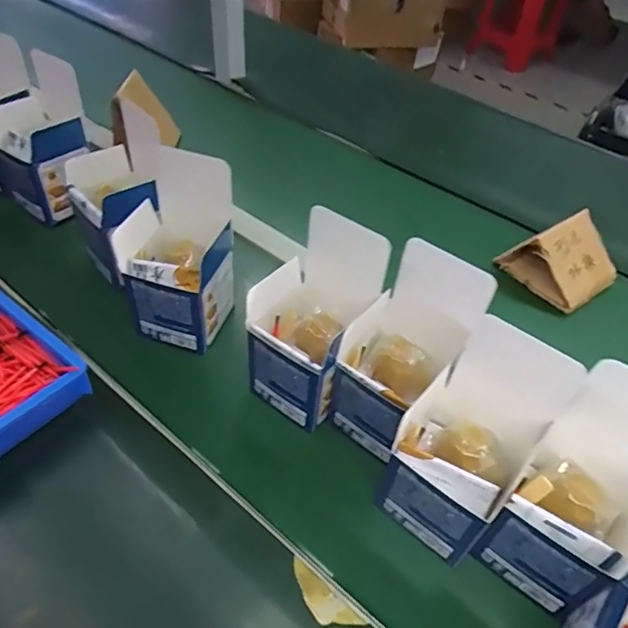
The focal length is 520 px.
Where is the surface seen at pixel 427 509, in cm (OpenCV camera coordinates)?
(8.6, 14.8, 39.8)

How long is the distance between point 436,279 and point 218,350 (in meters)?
0.244

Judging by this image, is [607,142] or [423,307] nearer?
[423,307]

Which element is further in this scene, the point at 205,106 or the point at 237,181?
the point at 237,181

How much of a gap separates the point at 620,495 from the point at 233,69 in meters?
1.010

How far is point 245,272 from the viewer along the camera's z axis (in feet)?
1.997

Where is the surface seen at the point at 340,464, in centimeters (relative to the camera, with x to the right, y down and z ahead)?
(2.6, 14.6, 50.8)

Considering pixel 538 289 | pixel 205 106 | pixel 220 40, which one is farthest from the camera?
pixel 205 106

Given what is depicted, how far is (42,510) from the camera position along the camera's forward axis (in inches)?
17.07

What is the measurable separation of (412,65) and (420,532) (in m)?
2.452

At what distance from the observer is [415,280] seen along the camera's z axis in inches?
17.50

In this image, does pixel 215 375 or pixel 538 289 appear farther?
pixel 538 289

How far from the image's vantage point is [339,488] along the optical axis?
512mm

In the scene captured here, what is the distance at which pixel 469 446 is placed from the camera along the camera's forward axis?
1.278 feet

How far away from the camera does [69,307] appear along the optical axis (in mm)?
749

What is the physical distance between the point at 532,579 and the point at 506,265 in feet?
1.306

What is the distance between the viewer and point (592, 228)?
0.660 metres

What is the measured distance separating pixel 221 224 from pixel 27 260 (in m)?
0.374

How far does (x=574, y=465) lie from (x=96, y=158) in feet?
1.861

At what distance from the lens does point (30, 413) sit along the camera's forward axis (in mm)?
437

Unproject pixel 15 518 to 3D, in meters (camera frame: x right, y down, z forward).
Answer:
(-0.242, 0.166, 0.426)

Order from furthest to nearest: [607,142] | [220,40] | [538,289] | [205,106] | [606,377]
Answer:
[607,142] > [205,106] > [220,40] > [538,289] > [606,377]

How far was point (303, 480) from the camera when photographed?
518 millimetres
